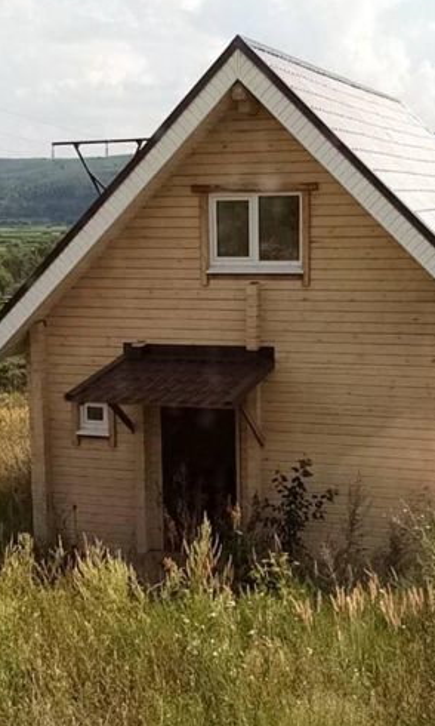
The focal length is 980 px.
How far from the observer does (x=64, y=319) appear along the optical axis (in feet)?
38.6

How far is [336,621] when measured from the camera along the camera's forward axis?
668 cm

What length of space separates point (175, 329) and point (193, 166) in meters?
1.85

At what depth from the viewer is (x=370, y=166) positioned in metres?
9.88

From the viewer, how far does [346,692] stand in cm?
552

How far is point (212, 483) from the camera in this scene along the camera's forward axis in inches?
456

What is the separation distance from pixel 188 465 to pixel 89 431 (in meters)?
1.27

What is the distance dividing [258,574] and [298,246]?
15.7 feet

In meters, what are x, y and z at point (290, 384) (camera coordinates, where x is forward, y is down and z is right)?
(10.93, 0.24, 0.82)

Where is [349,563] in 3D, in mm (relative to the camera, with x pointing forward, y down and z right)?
(10527, 2152, 1424)

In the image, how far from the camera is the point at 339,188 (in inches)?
411

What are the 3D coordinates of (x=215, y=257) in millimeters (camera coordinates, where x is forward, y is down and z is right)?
(11082, -1191, -22)

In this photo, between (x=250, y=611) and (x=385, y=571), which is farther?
(x=385, y=571)

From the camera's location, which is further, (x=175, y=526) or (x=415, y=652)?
(x=175, y=526)

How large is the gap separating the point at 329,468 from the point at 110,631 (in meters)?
4.72

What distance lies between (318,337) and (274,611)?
4.61 metres

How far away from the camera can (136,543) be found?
38.5 feet

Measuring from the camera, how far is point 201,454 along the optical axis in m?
11.6

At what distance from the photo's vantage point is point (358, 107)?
12686 millimetres

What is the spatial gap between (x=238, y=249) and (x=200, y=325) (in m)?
0.96

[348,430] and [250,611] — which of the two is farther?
[348,430]
